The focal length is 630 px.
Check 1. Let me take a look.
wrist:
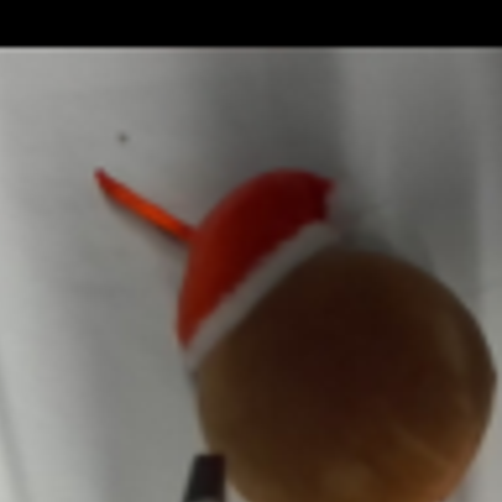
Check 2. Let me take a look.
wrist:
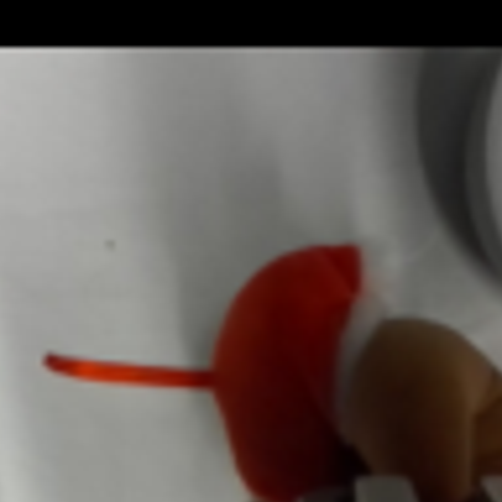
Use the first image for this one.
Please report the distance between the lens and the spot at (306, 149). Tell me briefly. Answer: In camera coordinates, the spot at (306, 149) has a depth of 9.8 inches.
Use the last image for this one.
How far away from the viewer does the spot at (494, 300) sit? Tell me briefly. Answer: Measured from the camera, the spot at (494, 300) is 12.7 inches away.
